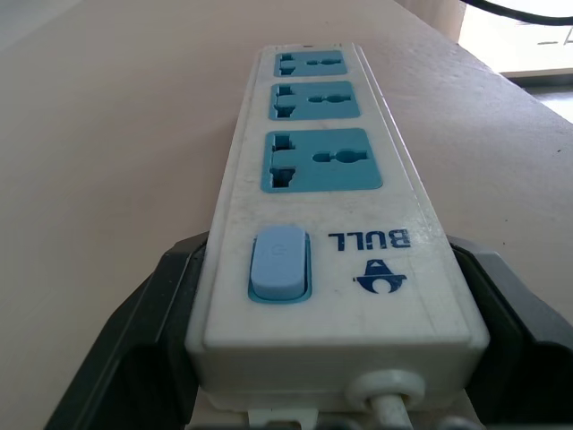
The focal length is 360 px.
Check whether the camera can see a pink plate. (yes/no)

no

